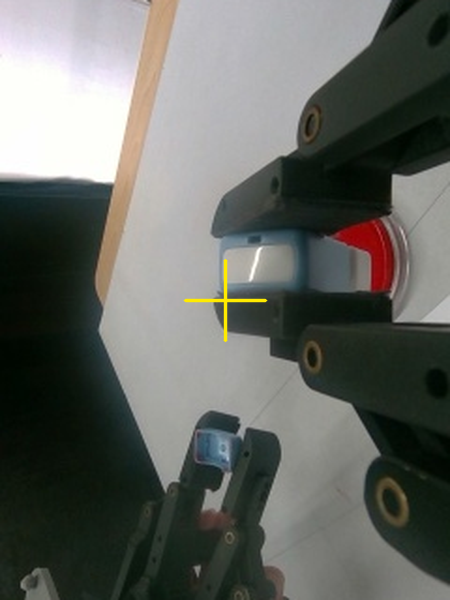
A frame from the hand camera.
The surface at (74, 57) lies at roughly 1431 mm from the camera.
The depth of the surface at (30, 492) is 1066 mm.
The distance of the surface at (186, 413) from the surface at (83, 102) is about 1491 mm.
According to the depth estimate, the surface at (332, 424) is 269 mm from the camera.
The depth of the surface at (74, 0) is 1335 mm.
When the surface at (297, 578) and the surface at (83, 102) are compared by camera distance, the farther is the surface at (83, 102).
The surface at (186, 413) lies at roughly 436 mm from the camera.
